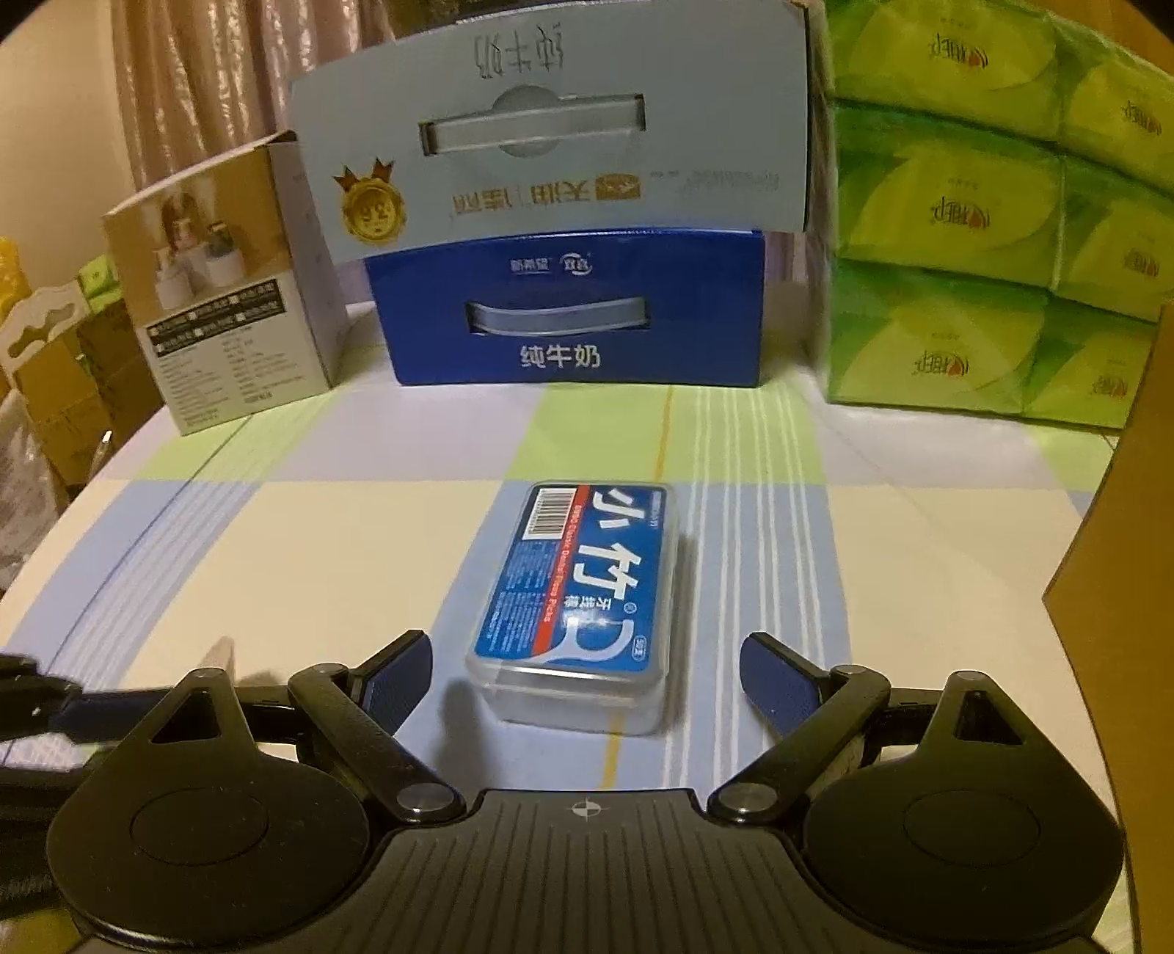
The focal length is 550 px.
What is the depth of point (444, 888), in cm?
4.3
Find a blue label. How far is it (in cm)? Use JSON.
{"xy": [572, 601], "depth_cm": 15.3}
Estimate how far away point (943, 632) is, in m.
0.160
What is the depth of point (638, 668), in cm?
13.6
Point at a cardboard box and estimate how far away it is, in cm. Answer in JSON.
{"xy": [230, 282], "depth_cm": 27.3}
